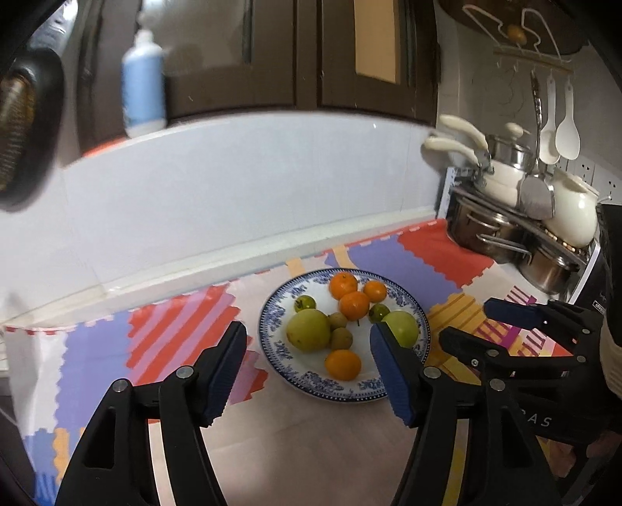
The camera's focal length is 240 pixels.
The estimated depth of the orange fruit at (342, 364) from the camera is 22.5 cm.
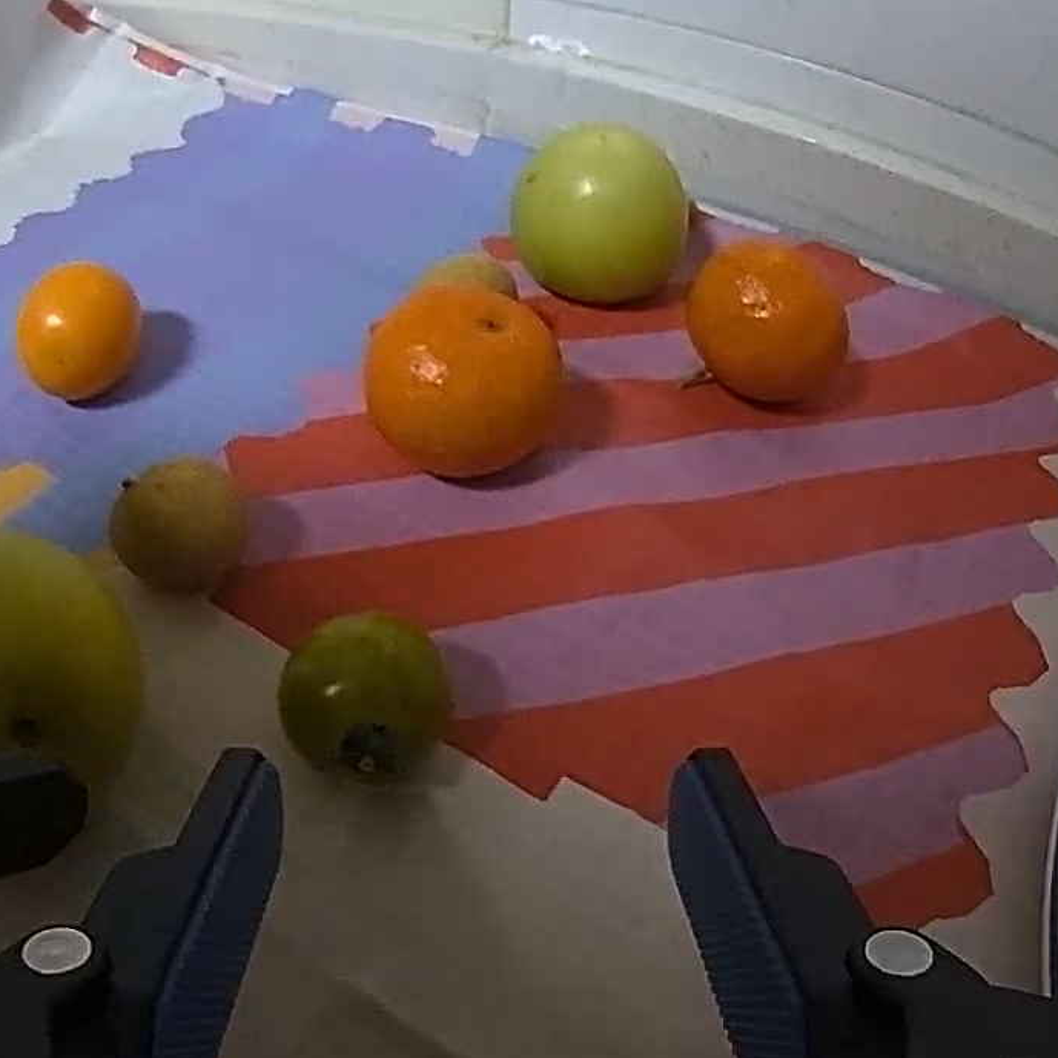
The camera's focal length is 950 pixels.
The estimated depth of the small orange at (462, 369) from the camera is 18.5 cm.
